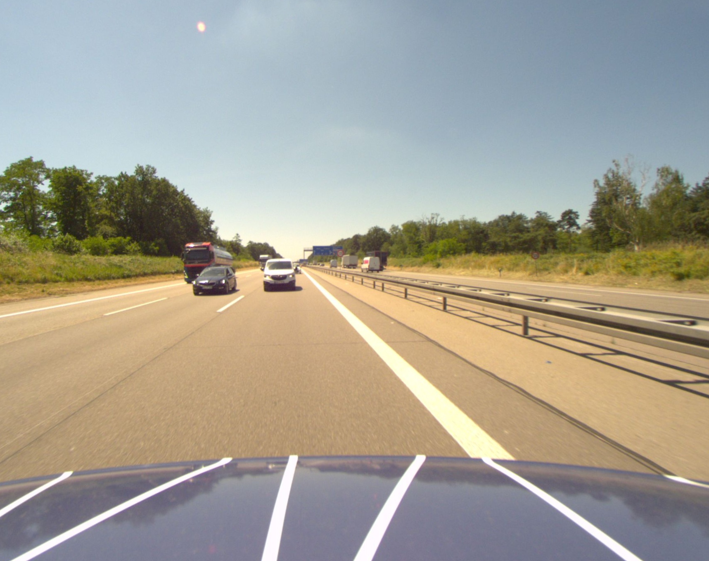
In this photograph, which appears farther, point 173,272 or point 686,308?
point 173,272

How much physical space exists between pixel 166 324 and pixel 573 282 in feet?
111

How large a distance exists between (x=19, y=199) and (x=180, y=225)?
114 feet

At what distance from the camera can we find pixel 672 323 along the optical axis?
38.3 feet

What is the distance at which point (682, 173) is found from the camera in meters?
57.0

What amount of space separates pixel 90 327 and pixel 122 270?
86.3 ft

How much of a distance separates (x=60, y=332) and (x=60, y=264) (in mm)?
20709

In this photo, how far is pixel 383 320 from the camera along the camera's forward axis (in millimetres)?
10483

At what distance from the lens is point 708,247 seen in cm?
2974

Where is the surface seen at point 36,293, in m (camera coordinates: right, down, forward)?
(-18.16, 0.76, 18.60)

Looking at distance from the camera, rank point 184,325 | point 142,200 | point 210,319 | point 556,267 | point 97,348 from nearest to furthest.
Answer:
point 97,348, point 184,325, point 210,319, point 556,267, point 142,200

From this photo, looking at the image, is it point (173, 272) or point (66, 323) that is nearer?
point (66, 323)

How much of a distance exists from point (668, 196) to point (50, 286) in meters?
67.4

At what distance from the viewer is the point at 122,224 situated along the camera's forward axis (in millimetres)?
66202

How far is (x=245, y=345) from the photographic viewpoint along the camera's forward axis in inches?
294

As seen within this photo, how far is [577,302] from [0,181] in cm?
8241

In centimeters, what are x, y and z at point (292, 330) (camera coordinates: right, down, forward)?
(-160, 121, 905)

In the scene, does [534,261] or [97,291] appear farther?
[534,261]

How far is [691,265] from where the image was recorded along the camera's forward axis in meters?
28.4

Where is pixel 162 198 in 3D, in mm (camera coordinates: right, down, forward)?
(-36544, -15266, 64930)

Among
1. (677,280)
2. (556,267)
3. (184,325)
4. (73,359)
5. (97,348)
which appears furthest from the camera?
(556,267)

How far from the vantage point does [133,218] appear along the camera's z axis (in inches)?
2594

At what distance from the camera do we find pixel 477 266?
5599cm
